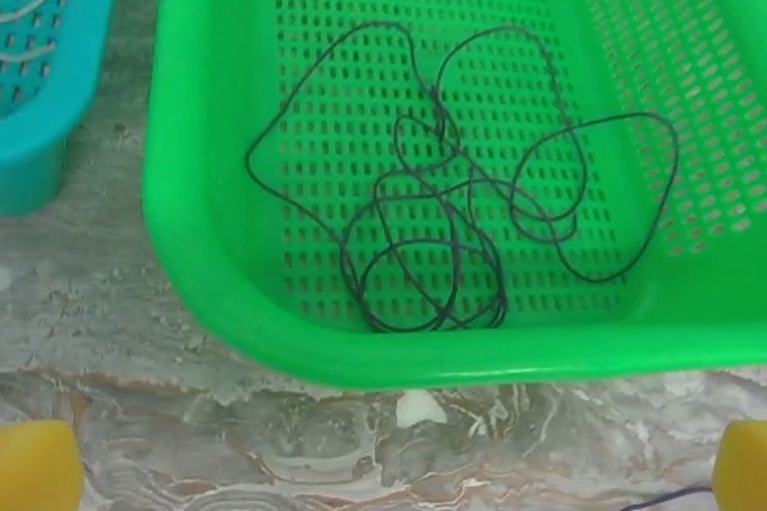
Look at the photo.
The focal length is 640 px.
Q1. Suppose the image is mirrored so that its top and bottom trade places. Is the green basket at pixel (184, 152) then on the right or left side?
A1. Left.

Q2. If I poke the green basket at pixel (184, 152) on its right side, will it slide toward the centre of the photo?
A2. No.

